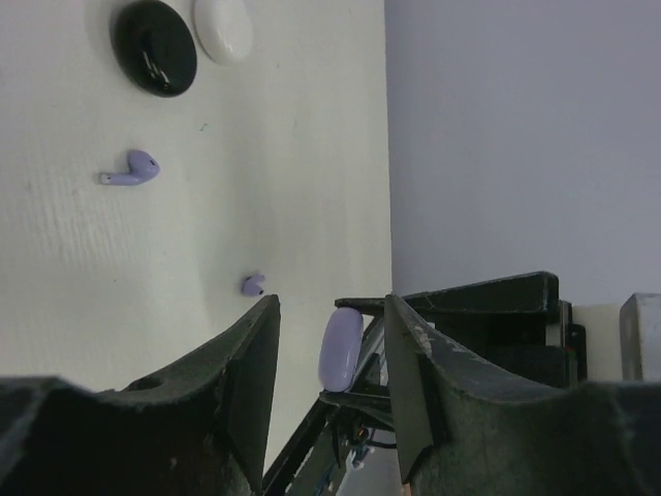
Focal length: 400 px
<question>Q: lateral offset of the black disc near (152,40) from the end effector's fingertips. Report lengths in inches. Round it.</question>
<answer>4 to the left</answer>
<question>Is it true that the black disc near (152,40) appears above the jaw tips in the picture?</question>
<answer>yes</answer>
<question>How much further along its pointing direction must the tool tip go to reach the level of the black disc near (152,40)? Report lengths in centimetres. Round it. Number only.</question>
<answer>13</answer>
